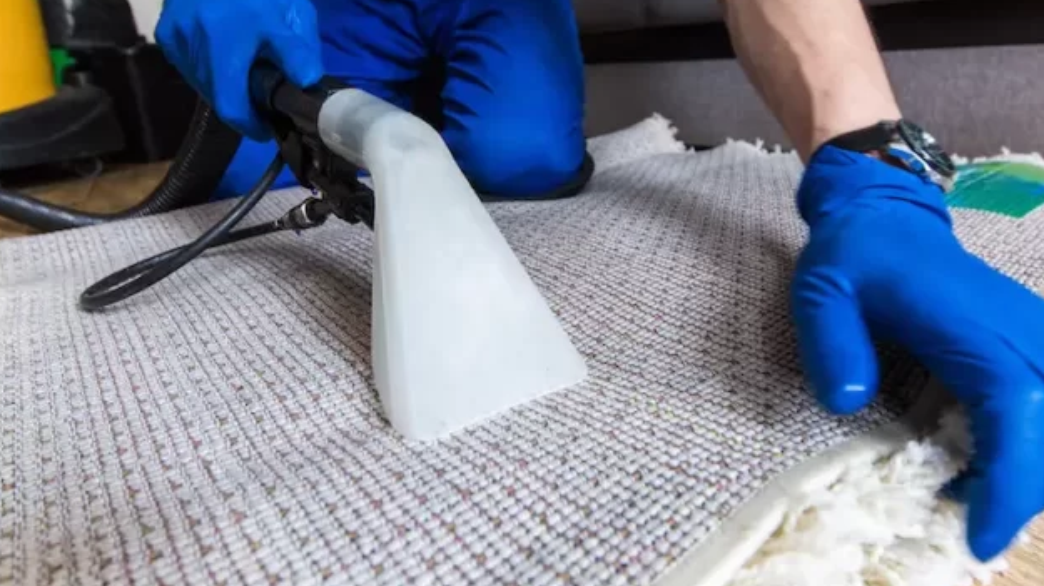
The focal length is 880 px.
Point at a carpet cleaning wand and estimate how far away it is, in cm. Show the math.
Position in the image: (415, 259)
Opposite edges: (254, 94), (542, 396)
Size in pixels = √((542 - 254)² + (396 - 94)²) = 417 px
Real size ≈ 21.3 cm
Distance from the camera = focal length × real size / size in pixels = 880 × 21.3 / 417 = 44.9 cm
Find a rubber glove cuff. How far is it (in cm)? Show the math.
Position in the image: (862, 184)
Opposite edges: (800, 181), (946, 194)
Size in pixels = √((946 - 800)² + (194 - 181)²) = 147 px
Real size ≈ 8.5 cm
Distance from the camera = focal length × real size / size in pixels = 880 × 8.5 / 147 = 50.9 cm
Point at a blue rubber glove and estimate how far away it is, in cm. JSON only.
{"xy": [949, 336], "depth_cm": 38.8}
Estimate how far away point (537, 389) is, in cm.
47.3
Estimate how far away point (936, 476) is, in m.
0.385
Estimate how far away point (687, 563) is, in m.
0.338
